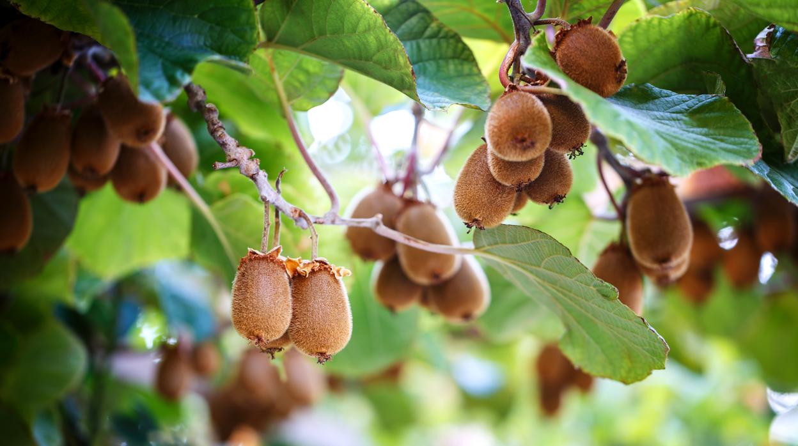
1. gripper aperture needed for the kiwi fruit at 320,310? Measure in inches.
1.4
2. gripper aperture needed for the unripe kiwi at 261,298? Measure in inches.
1.4
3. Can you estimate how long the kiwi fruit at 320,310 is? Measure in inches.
2.5
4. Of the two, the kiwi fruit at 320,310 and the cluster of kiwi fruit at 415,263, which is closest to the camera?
kiwi fruit
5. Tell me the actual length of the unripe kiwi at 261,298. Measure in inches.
2.2
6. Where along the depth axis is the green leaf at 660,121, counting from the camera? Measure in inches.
24.7
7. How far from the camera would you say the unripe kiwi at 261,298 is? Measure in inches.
24.2
